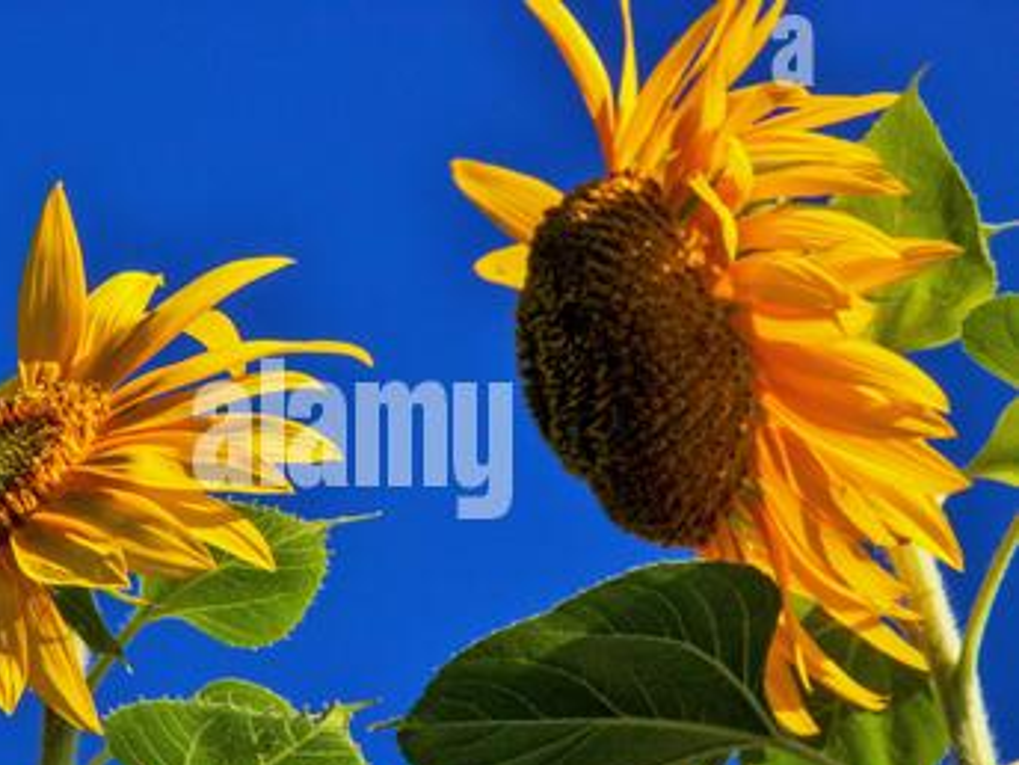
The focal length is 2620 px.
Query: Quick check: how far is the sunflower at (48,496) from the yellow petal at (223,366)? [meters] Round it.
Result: Around 0.09m.
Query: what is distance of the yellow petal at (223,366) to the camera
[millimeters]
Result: Around 995mm.
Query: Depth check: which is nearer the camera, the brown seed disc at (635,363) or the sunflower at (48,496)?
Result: The brown seed disc.
